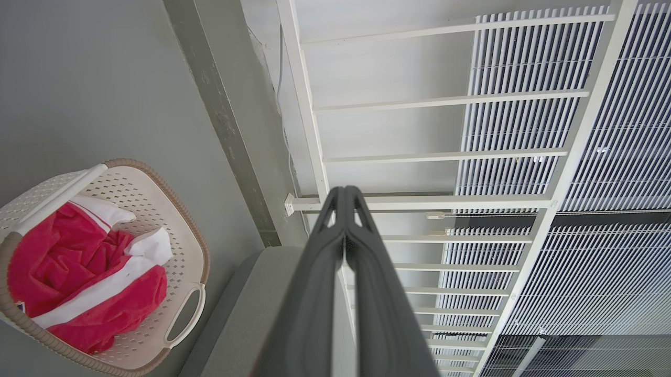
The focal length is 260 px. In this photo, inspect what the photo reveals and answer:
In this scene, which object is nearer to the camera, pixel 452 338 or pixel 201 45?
pixel 201 45

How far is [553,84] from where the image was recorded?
2.255 feet

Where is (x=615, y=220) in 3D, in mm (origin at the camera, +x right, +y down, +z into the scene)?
(1094, 164, 925)

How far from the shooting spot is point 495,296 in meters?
1.211

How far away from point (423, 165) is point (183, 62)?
0.882m

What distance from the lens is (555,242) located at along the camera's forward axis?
1.009 m

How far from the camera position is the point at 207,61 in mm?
621

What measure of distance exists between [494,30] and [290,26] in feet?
1.801

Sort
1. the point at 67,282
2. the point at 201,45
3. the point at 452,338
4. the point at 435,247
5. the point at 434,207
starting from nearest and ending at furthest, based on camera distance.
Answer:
the point at 67,282 → the point at 201,45 → the point at 434,207 → the point at 435,247 → the point at 452,338

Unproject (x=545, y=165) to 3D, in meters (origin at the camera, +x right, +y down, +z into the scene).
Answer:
(0.707, -0.044, 0.829)

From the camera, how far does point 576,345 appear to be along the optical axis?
1359 mm

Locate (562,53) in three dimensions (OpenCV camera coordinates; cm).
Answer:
(61.2, -33.7, 65.1)

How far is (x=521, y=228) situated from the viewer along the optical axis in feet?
3.272

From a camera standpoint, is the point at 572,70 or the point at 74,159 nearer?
the point at 74,159

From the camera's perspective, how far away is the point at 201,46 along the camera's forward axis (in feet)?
1.978

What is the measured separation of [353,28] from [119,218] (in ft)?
2.746

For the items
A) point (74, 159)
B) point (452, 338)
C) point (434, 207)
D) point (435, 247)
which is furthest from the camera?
point (452, 338)

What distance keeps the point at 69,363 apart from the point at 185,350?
252 millimetres

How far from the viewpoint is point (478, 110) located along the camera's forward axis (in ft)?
2.499

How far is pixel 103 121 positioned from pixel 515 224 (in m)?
1.288

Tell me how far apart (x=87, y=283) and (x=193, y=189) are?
33.6 cm

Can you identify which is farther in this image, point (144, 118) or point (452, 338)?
point (452, 338)

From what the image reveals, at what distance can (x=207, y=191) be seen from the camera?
0.689 metres
